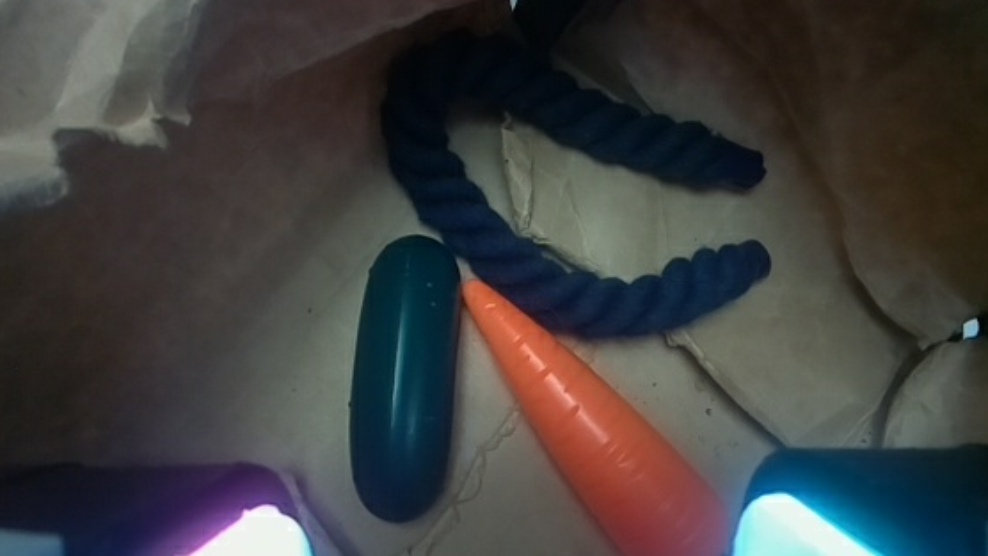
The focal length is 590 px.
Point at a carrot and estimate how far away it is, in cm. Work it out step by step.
Location: (658, 510)
Opposite edges: (553, 461), (619, 396)
Size in pixels = sqrt((619 - 553)^2 + (461 - 396)^2) = 93 px
Physical size: about 2.4 cm
Distance = focal length * physical size / size in pixels = 590 * 2.4 / 93 = 15.2 cm
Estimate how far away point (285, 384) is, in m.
0.159
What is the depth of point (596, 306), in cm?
15.9
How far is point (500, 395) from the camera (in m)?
0.166
